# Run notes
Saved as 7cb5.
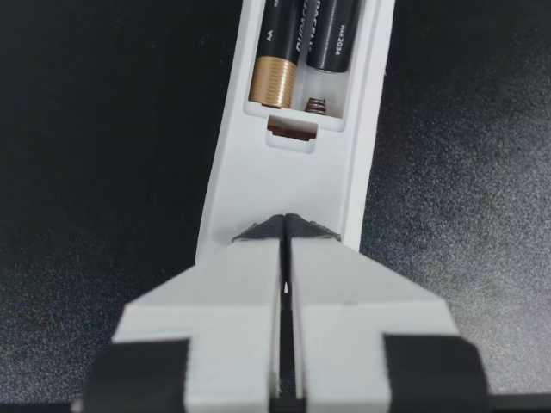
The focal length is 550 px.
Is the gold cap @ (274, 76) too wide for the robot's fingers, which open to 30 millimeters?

no

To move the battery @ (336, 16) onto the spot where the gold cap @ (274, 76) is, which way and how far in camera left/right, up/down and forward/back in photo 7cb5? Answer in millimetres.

left: 20 millimeters, down: 19 millimeters and back: 0 millimeters

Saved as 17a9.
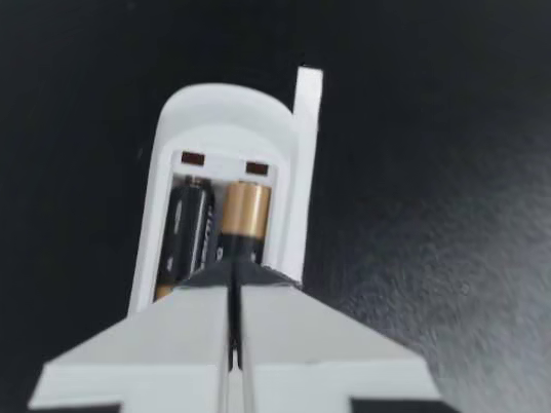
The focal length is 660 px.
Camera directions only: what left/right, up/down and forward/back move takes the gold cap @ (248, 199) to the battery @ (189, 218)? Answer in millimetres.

left: 18 millimeters, down: 5 millimeters and forward: 11 millimeters

